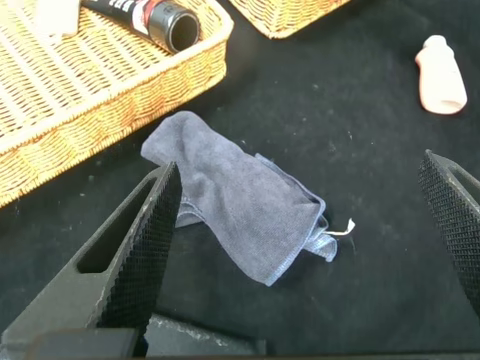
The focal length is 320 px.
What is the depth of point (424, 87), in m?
0.400
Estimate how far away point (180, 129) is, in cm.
28.9
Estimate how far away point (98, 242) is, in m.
0.080
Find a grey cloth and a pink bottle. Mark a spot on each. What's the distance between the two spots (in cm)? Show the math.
Grey cloth: at (261, 211), depth ≈ 26.4 cm
Pink bottle: at (443, 93), depth ≈ 38.8 cm
Difference in the image plane ≈ 25.1 cm
Depth difference = 38.8 - 26.4 = 12.4 cm
Total distance = √(difference in the image plane² + depth difference²) = √(25.1² + 12.4²) = 28.0 cm
